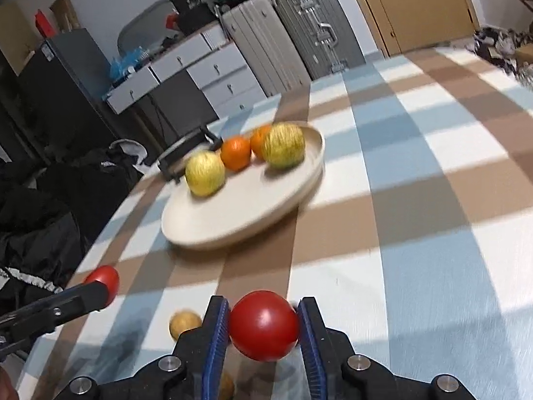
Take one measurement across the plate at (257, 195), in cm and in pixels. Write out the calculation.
Real size ≈ 18.2 cm
Opposite edges: (164, 235), (323, 152)
Size in the image = √((323 − 164)² + (235 − 152)²) = 179 px
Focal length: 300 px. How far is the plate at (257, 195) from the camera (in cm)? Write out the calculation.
Depth = focal length × real size / size in the image = 300 × 18.2 / 179 = 30.5 cm
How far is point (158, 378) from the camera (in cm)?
7.1
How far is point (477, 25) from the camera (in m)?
1.415
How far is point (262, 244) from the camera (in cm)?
25.0
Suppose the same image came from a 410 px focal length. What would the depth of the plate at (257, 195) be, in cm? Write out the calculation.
Depth = focal length × real size / size in the image = 410 × 18.2 / 179 = 41.7 cm
